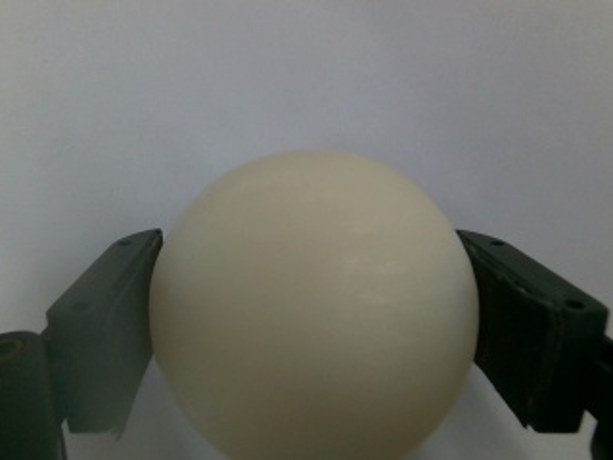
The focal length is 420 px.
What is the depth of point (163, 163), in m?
0.119
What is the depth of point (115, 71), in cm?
12.1
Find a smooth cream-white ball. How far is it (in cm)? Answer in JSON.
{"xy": [317, 307], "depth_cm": 7.1}
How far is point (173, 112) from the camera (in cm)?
12.0
